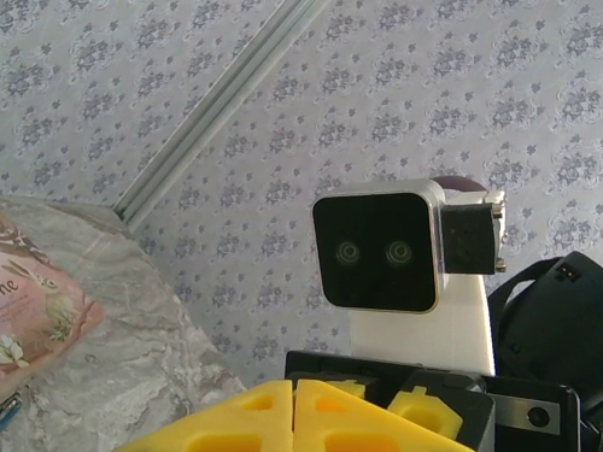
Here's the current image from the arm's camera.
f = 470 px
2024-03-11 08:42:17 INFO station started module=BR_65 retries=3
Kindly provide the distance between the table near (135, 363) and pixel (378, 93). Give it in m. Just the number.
0.527
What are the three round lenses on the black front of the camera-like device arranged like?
There are only two round lenses visible on its black front, side by side, not three.
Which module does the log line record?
The log line records module BR_65.
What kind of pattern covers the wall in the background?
The wall is covered with a floral pattern.
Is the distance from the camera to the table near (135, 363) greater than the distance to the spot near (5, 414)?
Yes.
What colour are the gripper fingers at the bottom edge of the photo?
The gripper fingers are yellow.
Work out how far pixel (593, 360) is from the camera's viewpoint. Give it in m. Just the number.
0.198
